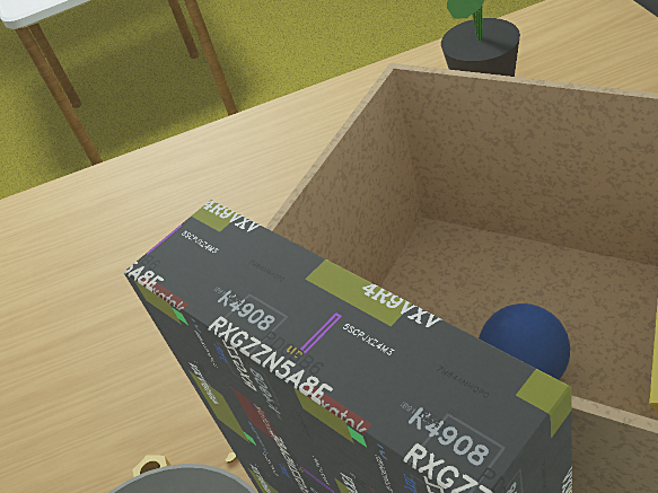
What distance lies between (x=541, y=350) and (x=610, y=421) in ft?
0.54

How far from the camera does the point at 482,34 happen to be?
0.80m

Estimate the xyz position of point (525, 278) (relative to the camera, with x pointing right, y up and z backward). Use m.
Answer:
(0.168, -0.027, -0.648)

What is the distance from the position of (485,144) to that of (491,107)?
0.04 metres

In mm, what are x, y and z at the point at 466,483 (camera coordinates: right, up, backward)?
(42, -72, -230)

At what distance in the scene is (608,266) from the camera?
2.086ft

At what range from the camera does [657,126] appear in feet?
1.74

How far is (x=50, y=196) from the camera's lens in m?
0.89

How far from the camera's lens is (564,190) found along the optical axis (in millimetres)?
615

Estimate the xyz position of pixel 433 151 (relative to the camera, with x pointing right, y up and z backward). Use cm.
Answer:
(9.1, 8.2, -65.6)

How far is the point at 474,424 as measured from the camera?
0.24 m

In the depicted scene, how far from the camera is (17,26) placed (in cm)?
173.5

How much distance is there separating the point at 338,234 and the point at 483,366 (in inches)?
13.29

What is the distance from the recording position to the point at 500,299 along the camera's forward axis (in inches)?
25.11

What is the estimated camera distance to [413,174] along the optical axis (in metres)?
0.69
